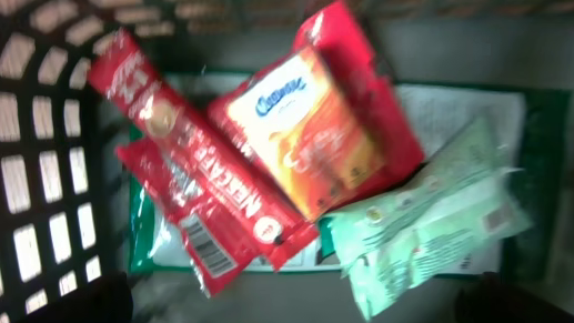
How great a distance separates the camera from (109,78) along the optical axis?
0.200m

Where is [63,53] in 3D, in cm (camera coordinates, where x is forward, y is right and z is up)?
(19.5, -11.9, 5.7)

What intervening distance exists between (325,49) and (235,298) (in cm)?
18.0

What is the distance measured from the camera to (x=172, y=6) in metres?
0.184

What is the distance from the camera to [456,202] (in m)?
0.214

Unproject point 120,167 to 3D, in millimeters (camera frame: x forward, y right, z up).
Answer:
(244, -111, -4)

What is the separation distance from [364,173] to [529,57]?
0.152 m

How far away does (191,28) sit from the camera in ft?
0.709

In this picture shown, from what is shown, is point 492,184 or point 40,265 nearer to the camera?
point 40,265

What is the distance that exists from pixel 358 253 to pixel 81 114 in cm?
19.0

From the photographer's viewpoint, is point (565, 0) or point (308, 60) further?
point (565, 0)

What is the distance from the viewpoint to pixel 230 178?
197mm

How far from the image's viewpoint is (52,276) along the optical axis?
0.656 feet

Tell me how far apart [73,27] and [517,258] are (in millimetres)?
316

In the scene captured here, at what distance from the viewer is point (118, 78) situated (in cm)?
19.9

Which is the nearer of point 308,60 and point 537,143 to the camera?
point 308,60

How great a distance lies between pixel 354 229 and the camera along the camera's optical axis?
210 millimetres

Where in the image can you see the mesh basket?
(7,131)
